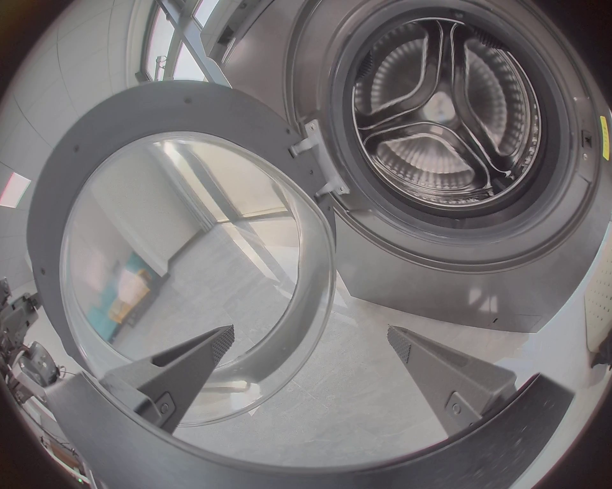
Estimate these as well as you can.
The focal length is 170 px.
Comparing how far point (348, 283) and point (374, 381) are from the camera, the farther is point (348, 283).
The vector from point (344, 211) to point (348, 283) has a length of 27.0 centimeters.
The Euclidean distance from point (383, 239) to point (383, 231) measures 1.8 centimeters.
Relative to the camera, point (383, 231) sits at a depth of 28.4 centimeters.
